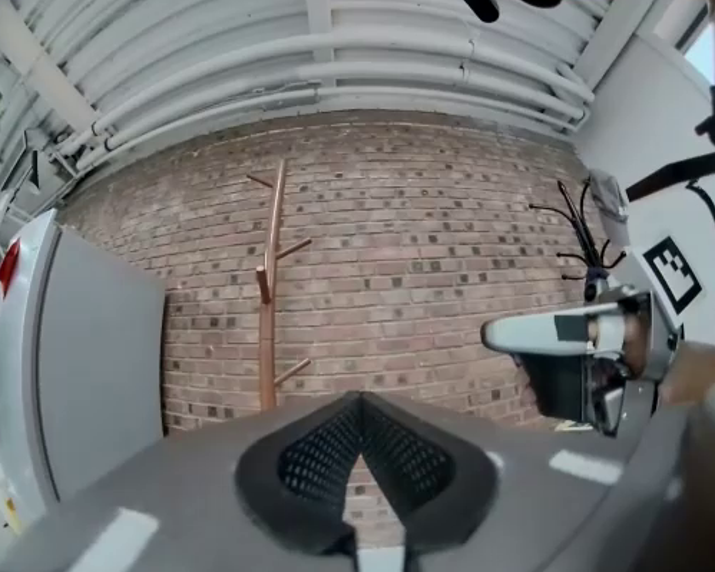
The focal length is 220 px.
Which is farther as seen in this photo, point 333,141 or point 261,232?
point 333,141

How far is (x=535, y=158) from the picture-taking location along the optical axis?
104.8 cm

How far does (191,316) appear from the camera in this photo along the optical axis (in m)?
0.782

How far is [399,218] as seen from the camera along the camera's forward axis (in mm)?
885

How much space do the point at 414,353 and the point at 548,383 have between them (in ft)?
2.098

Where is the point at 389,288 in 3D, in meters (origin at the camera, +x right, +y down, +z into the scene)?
(0.118, 0.011, 0.800)

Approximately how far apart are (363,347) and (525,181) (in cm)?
126.5

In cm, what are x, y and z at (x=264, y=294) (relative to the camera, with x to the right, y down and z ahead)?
(-19.0, 1.7, 42.2)

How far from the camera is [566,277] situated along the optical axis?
801mm

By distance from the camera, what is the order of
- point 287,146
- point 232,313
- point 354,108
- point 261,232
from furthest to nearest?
point 354,108 > point 287,146 > point 261,232 > point 232,313

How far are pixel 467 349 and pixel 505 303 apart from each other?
259 millimetres

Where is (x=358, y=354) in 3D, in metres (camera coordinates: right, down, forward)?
(0.004, 0.242, 0.736)

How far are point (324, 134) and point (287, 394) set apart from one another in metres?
1.280

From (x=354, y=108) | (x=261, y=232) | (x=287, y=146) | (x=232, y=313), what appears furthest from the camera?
(x=354, y=108)

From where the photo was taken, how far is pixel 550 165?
104.0 cm

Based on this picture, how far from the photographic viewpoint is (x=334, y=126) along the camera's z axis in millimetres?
1074

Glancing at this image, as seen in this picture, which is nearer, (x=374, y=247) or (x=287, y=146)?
(x=374, y=247)

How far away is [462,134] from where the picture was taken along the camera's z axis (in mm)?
1073

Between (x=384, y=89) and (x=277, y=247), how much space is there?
119.6cm

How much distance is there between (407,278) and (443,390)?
0.435 meters

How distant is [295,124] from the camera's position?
1093mm

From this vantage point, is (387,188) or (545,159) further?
(545,159)

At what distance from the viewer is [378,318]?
77.0cm
